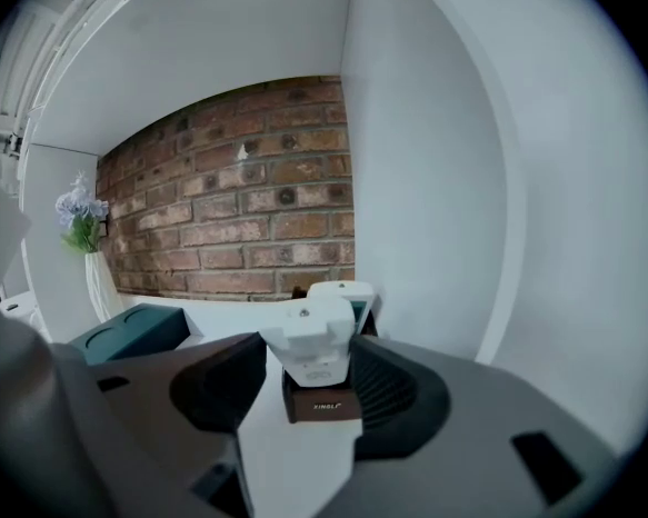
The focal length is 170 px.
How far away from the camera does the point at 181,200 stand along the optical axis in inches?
12.26

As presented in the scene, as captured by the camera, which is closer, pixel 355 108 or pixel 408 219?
pixel 408 219

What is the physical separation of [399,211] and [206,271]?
0.42 meters

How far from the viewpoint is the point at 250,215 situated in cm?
32.9

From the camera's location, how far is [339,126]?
0.29 meters

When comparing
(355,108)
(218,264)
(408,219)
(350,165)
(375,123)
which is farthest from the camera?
(218,264)

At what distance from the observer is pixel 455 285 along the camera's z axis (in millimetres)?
71

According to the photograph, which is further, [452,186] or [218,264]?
[218,264]

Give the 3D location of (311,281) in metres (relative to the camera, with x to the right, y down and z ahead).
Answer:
(-0.027, 0.050, 0.365)

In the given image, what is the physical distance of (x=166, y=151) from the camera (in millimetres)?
278

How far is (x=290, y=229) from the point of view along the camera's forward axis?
339 millimetres

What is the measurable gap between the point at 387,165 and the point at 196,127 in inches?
17.89

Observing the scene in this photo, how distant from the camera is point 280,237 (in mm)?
342

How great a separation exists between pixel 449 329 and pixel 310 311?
0.242ft

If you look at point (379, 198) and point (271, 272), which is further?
point (271, 272)

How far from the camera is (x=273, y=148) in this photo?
0.984 feet

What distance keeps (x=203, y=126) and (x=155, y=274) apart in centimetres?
42.3

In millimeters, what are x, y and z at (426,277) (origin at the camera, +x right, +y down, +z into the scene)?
(63, 11, 95)

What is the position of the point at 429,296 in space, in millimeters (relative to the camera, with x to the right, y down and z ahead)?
(63, 22, 92)

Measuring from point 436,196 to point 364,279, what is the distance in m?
0.17

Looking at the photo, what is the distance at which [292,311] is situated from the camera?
3.43 inches

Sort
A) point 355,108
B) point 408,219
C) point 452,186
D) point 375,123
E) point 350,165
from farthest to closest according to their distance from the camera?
point 350,165, point 355,108, point 375,123, point 408,219, point 452,186

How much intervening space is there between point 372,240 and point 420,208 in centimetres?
9.6
